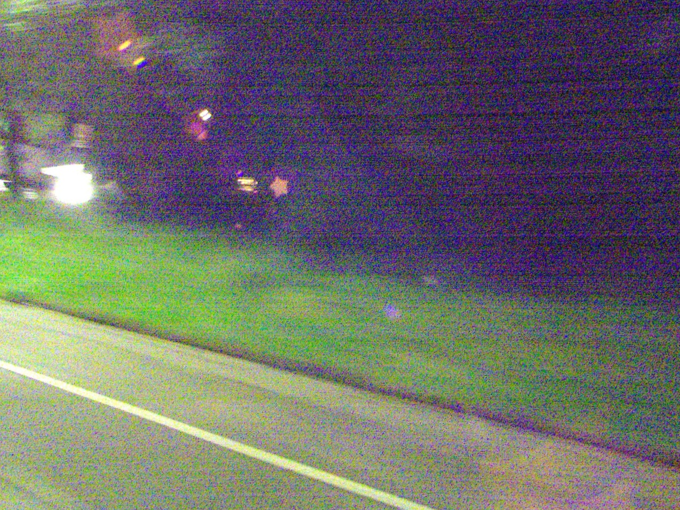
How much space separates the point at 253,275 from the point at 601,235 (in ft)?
32.0

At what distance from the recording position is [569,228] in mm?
13573

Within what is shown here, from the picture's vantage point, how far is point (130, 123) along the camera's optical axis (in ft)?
44.8

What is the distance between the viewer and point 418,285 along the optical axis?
8.08 metres

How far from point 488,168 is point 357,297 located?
146 inches

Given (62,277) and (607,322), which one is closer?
(607,322)

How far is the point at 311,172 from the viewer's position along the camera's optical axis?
11.5m

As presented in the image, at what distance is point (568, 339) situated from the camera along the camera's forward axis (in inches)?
229

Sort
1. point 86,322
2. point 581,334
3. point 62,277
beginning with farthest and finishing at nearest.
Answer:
point 62,277
point 86,322
point 581,334

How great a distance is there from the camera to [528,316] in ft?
20.9

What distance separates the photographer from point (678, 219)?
13.2 m

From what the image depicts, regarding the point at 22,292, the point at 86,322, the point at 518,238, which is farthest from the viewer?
the point at 518,238

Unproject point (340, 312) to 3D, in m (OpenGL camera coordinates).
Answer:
(-0.01, -0.70, -6.57)

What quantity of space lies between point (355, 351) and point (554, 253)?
10464 mm

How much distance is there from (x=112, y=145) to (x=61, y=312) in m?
7.94

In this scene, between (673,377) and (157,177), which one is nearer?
(673,377)

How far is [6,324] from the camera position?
6.15 m

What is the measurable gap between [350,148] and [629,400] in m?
7.94

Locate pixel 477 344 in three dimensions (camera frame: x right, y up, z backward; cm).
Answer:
(148, -93, -572)

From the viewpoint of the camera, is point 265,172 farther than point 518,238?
Yes

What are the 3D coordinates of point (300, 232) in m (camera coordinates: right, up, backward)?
(-0.95, 0.52, -12.56)

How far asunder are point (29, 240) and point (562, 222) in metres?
12.2

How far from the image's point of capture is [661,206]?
13187 mm
